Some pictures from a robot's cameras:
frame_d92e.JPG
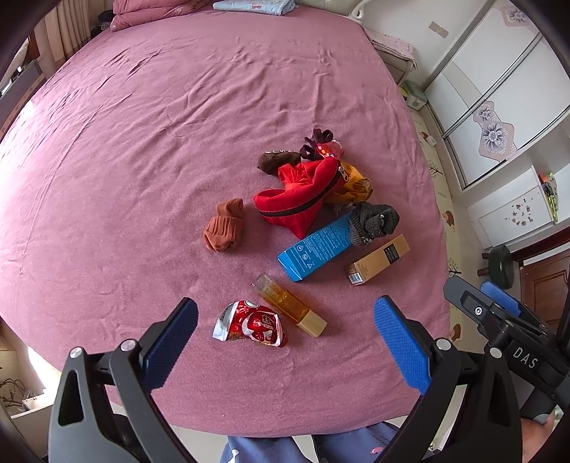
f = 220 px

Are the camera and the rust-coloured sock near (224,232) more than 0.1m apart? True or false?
True
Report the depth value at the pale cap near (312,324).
Approx. 0.293m
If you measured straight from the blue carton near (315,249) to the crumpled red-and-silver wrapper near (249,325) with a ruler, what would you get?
Approx. 0.139m
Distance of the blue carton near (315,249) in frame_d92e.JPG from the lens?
Approx. 0.307m
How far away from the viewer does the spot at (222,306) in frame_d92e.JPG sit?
Approx. 0.304m
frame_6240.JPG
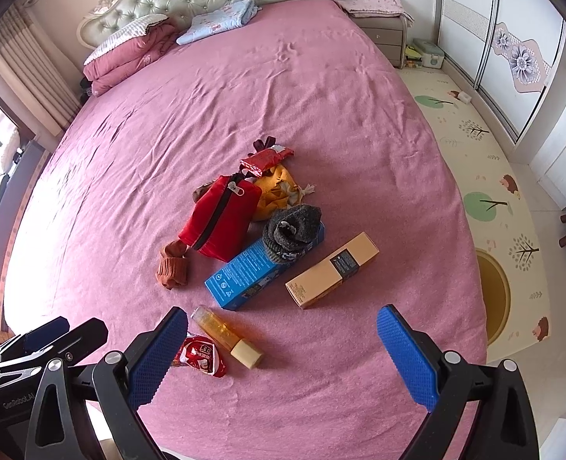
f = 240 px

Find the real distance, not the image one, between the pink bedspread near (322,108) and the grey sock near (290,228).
Approx. 0.358m
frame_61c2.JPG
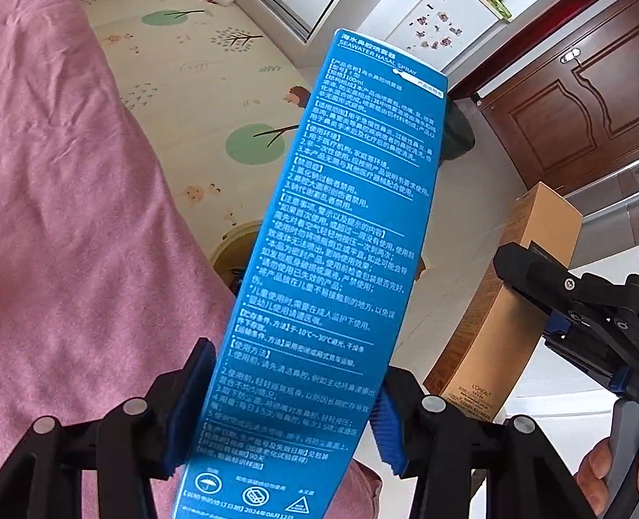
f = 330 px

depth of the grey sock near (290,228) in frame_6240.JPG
Approx. 0.263m
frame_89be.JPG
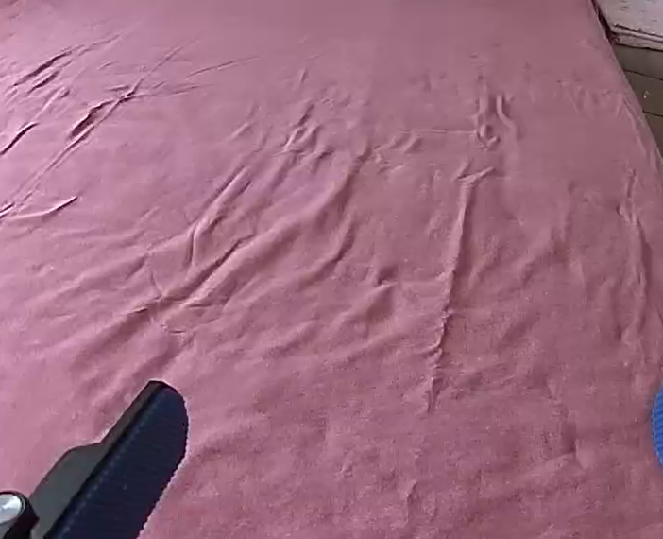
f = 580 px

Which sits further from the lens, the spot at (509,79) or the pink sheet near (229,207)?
The spot at (509,79)
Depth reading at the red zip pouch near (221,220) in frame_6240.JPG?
Approx. 0.292m
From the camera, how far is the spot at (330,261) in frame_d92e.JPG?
Approx. 0.355m
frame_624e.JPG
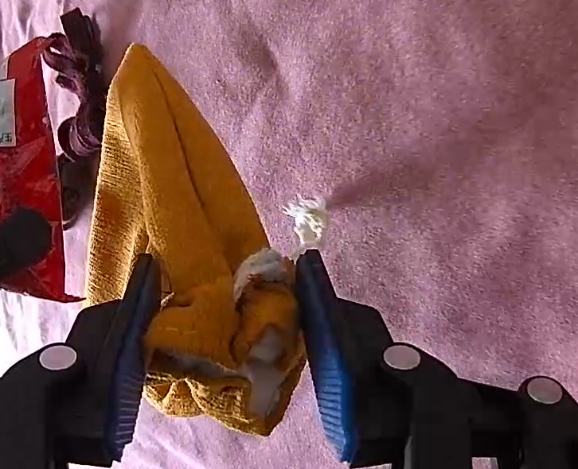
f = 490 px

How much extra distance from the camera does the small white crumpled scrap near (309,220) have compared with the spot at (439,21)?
Approx. 0.053m
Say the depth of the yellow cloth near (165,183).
Approx. 0.125m
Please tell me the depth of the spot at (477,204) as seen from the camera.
Approx. 0.180m
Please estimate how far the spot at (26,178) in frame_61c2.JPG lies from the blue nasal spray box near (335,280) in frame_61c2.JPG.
Approx. 0.332m
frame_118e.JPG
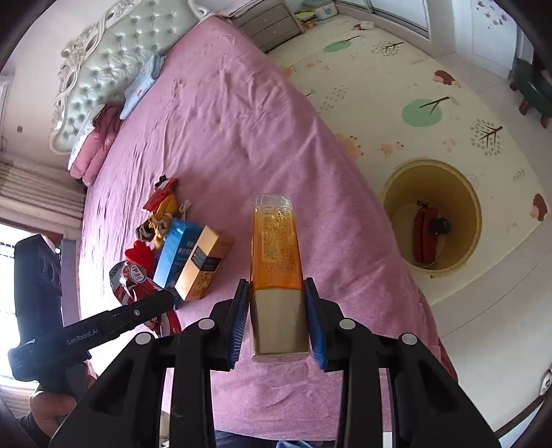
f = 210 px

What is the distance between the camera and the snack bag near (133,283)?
Approx. 0.161m
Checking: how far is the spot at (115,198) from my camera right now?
Approx. 0.750m
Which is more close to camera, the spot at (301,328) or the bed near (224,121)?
The spot at (301,328)
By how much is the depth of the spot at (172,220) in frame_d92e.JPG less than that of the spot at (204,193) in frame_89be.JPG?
0.447m
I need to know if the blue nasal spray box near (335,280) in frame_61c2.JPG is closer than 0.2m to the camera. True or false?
True
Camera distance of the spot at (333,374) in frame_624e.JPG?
Approx. 0.087m
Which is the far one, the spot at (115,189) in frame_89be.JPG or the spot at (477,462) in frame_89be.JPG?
The spot at (115,189) in frame_89be.JPG
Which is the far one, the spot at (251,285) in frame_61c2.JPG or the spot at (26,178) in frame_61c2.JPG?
The spot at (26,178) in frame_61c2.JPG
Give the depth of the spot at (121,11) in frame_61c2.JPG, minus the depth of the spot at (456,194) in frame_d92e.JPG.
-0.364m
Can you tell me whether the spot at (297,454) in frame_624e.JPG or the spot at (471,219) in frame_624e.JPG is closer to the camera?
The spot at (471,219) in frame_624e.JPG
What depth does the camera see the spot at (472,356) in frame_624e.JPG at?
Approx. 0.191m
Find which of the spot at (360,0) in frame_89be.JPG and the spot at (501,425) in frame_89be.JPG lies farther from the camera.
The spot at (360,0) in frame_89be.JPG
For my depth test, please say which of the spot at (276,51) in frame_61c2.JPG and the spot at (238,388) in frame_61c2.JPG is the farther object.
The spot at (276,51) in frame_61c2.JPG
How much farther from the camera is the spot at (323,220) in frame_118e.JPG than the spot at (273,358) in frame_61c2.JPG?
0.184m
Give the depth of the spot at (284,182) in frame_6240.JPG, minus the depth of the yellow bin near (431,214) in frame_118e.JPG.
-0.265m
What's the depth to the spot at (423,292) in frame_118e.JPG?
Approx. 0.573m
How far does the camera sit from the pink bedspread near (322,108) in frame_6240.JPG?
Approx. 0.481m
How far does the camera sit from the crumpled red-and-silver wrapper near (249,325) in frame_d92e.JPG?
Approx. 0.275m
